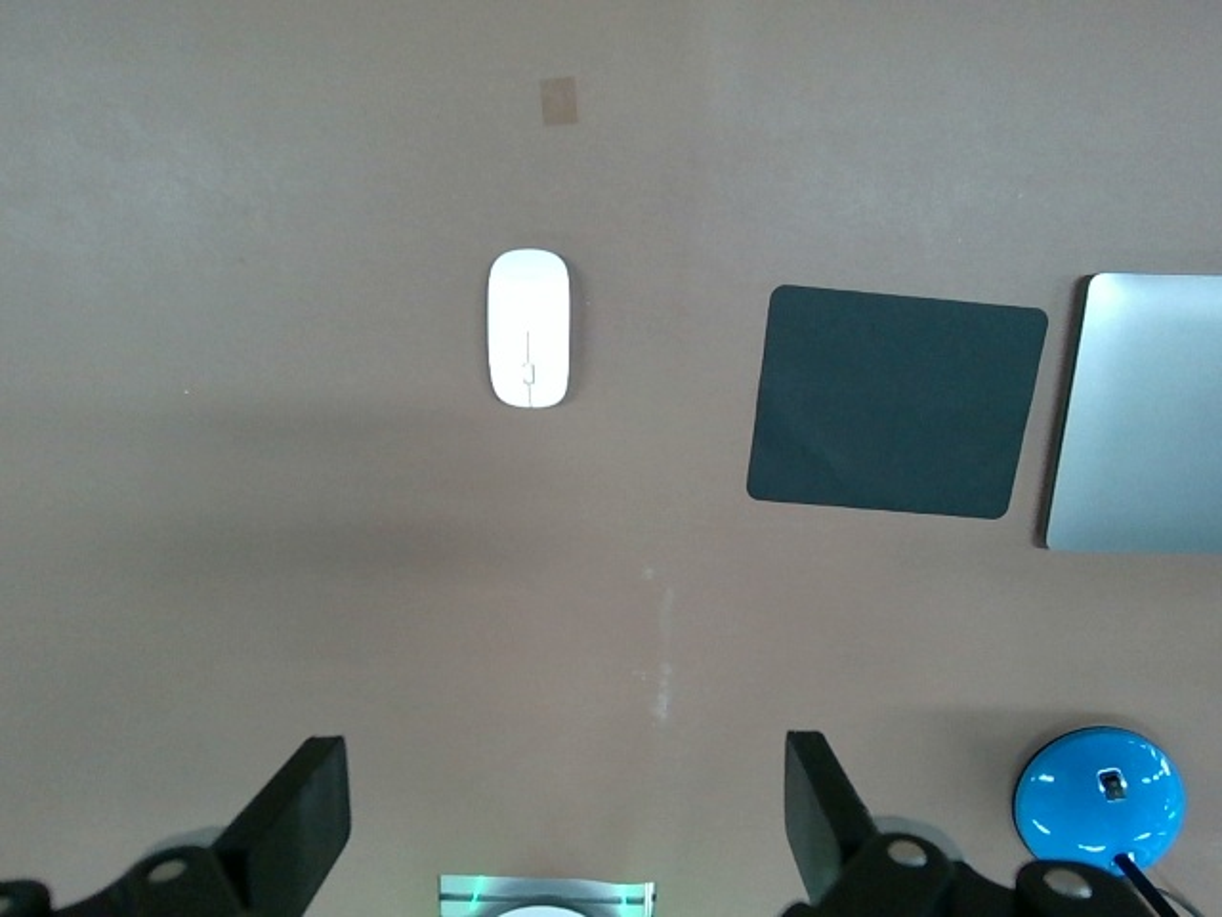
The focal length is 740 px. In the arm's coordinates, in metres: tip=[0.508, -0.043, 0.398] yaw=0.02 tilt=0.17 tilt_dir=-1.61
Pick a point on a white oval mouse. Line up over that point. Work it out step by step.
White oval mouse: at (527, 277)
Where the gripper would land: (607, 410)
Error right in the image ≈ -0.053 m
Error up in the image ≈ 0.099 m
Image right, in the arm's axes = (cos(yaw), sin(yaw)) = (cos(0.02), sin(0.02)) = (1.000, 0.020)
Image up, in the arm's axes = (-sin(yaw), cos(yaw)) = (-0.020, 1.000)
Move = error right × image right + error up × image up = -0.053 × (1.000, 0.020) + 0.099 × (-0.020, 1.000) = (-0.055, 0.098) m
Goal = tip + move = (0.508, -0.043) + (-0.055, 0.098) = (0.453, 0.055) m
Length of the move = √((-0.055)² + 0.098²) = 0.112 m
Lined up to begin with (within 0.02 m)? 0.112 ≥ 0.02, so no
